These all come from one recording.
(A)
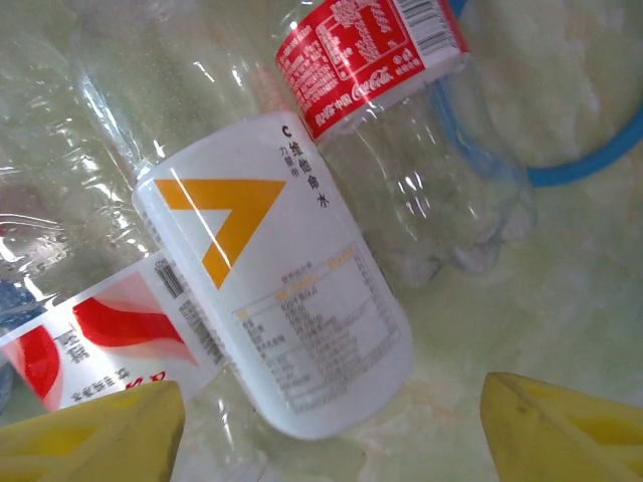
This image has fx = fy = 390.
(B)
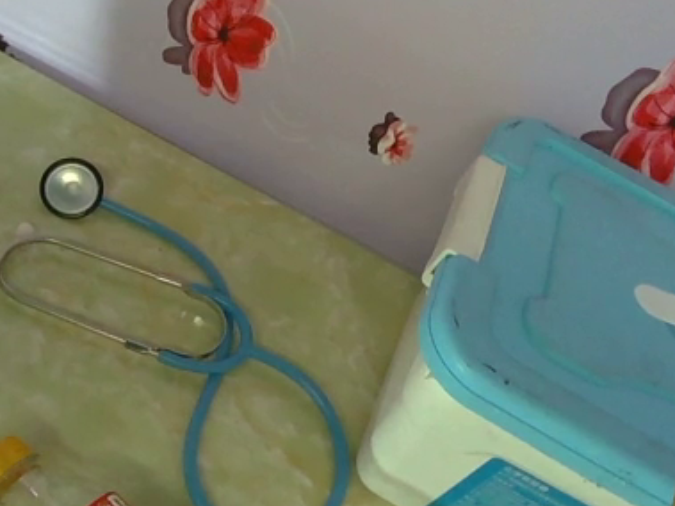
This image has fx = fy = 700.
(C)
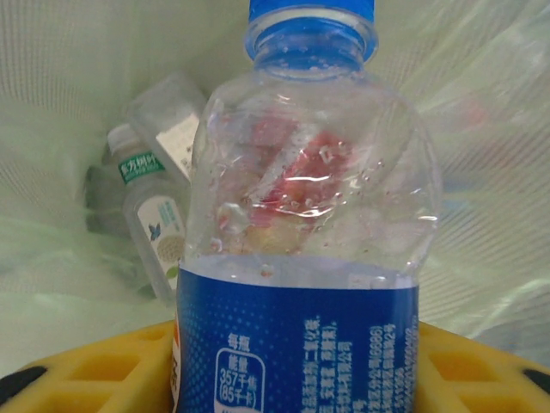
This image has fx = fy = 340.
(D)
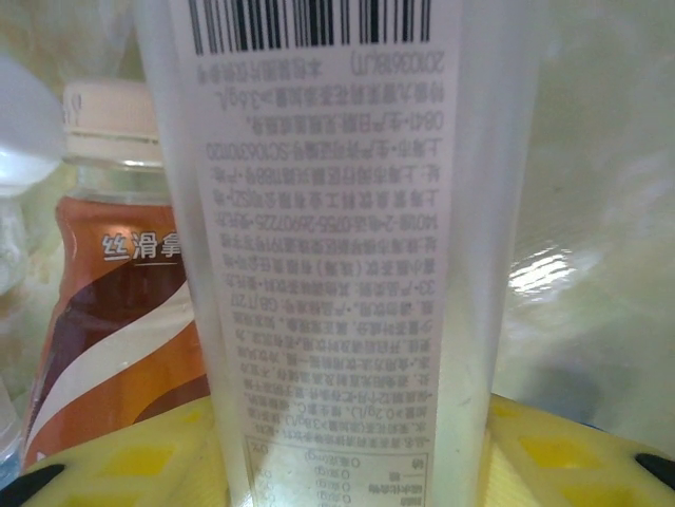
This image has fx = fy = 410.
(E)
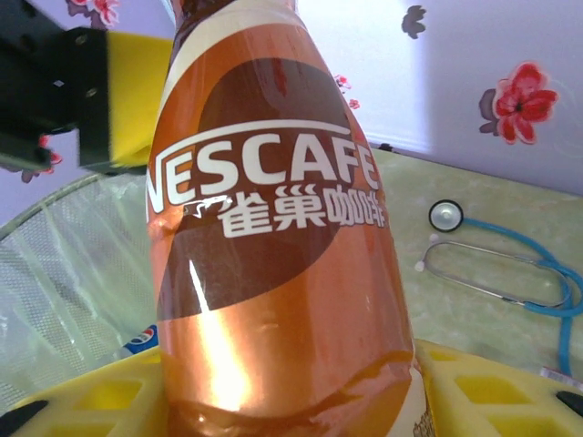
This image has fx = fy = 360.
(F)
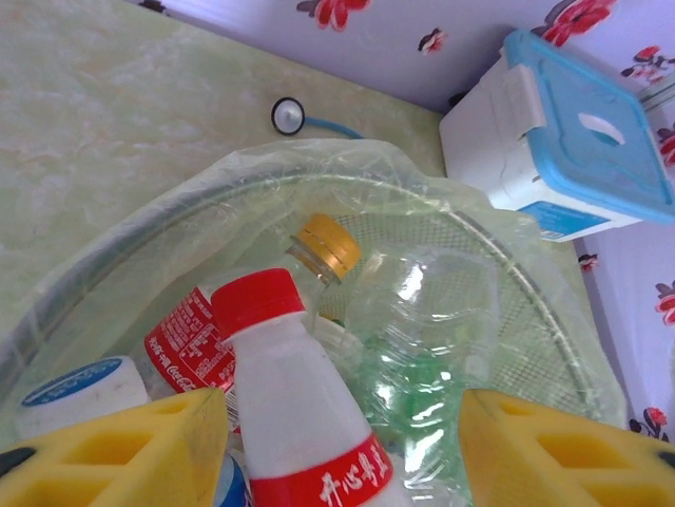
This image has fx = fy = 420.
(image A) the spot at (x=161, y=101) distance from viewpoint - 12.4 cm
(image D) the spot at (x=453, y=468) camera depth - 6.8 cm
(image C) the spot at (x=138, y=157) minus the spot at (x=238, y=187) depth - 21.6 cm
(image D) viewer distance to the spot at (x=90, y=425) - 9.6 cm
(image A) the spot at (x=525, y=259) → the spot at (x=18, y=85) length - 24.1 cm
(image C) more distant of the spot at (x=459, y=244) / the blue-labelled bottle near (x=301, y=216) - the spot at (x=459, y=244)
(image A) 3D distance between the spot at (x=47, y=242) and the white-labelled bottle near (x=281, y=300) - 11.6 cm
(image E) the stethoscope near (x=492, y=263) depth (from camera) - 45.1 cm
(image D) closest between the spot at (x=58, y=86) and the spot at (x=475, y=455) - the spot at (x=475, y=455)
